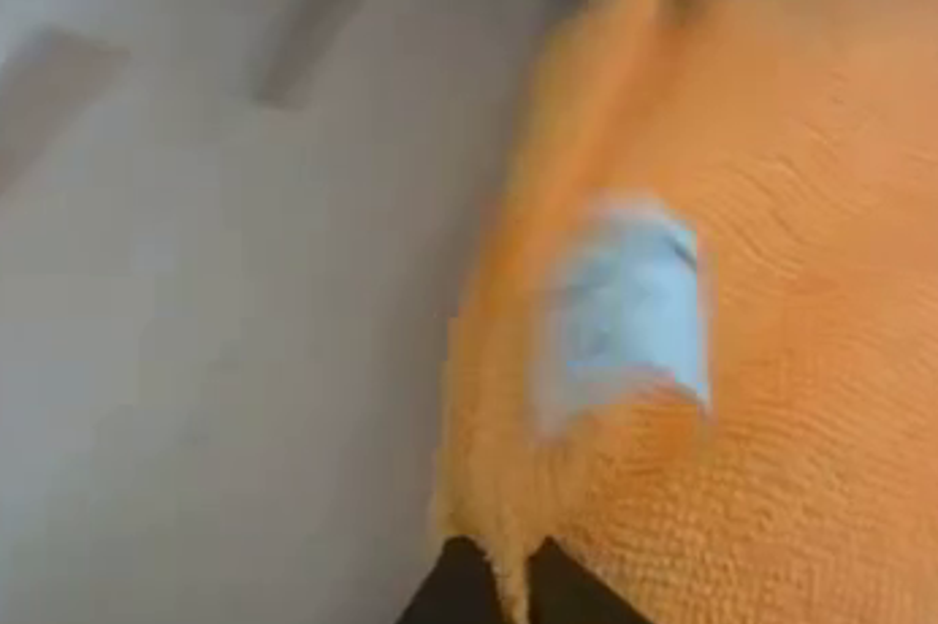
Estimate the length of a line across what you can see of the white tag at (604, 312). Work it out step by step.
Physical size ≈ 2.1 cm
Edge pixels: (543, 320), (699, 302)
Size in the image = √((699 - 543)² + (320 - 302)²) = 157 px
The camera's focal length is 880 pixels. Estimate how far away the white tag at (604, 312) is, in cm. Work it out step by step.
Depth = focal length × physical size / size in the image = 880 × 2.1 / 157 = 11.8 cm
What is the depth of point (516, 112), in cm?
14.7
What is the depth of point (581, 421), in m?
0.110
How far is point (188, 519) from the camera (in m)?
0.110
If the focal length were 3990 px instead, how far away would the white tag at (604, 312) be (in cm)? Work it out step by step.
Depth = focal length × physical size / size in the image = 3990 × 2.1 / 157 = 53.4 cm
